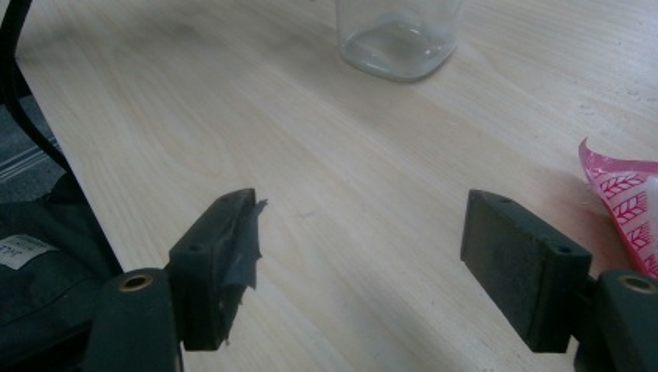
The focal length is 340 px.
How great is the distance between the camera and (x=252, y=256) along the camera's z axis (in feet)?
0.307

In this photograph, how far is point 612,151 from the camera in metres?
0.177

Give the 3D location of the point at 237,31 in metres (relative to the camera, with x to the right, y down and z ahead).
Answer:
(-0.074, -0.125, 0.272)

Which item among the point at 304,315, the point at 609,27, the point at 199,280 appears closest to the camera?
the point at 199,280

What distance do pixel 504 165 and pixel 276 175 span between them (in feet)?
0.399

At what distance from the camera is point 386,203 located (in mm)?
170

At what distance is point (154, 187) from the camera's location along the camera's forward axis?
0.184 m

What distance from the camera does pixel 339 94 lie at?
0.219 metres

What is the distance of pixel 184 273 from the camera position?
66 millimetres

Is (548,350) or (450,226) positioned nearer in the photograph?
(548,350)

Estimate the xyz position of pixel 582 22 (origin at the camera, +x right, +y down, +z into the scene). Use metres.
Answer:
(0.187, -0.120, 0.248)

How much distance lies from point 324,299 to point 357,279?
1.7 centimetres

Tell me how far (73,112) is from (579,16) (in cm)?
36.9

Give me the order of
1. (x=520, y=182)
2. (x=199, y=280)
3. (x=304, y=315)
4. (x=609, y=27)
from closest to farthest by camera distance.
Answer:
(x=199, y=280) < (x=304, y=315) < (x=520, y=182) < (x=609, y=27)

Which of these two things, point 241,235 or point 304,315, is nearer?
point 241,235

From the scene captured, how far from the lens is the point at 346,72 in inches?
9.13

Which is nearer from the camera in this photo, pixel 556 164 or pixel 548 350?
pixel 548 350

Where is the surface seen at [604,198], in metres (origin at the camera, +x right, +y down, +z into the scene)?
(0.115, 0.005, 0.140)

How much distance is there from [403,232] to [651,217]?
93 mm

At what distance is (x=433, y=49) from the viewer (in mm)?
240

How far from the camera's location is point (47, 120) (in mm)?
222

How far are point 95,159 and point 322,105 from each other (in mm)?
140

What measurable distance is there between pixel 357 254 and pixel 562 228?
96mm
